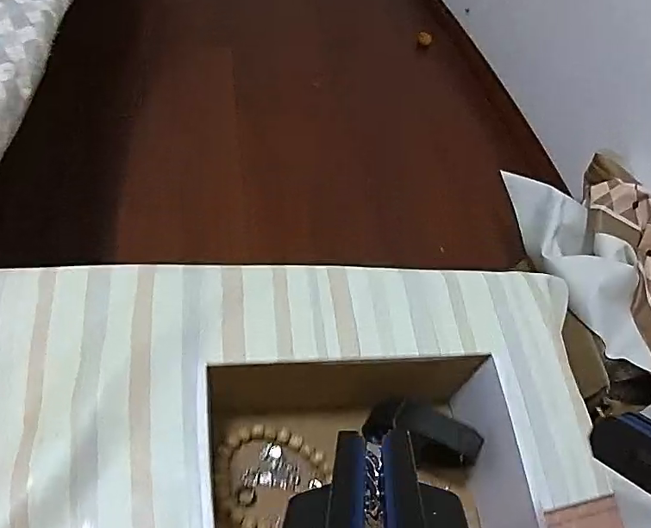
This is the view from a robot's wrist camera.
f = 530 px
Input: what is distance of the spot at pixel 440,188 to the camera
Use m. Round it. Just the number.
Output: 1.20
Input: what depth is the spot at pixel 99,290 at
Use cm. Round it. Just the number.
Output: 37
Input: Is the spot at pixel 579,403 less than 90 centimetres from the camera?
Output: yes
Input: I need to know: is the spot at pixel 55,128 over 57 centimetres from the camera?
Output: yes
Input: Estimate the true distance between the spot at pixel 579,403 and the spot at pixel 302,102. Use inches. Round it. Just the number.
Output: 43
